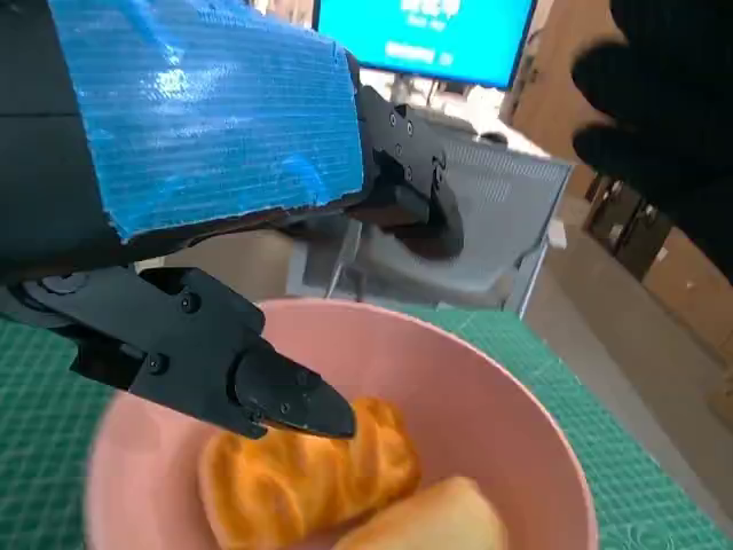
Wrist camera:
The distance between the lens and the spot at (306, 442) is 212 mm.
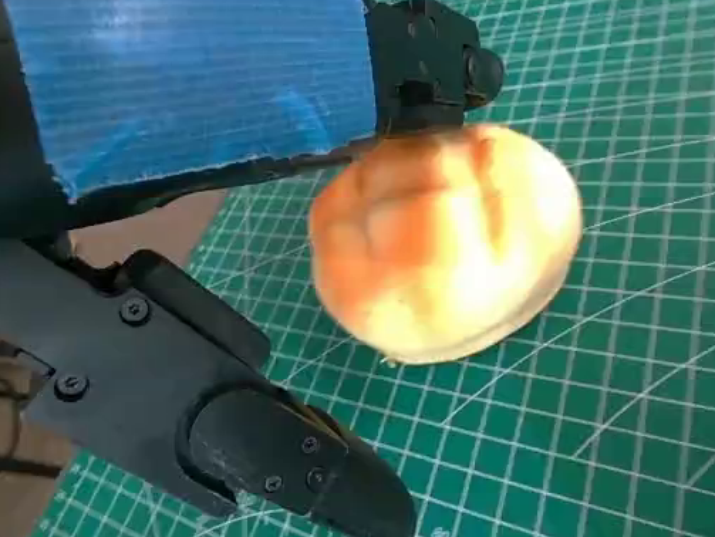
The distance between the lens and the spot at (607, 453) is 134 mm.
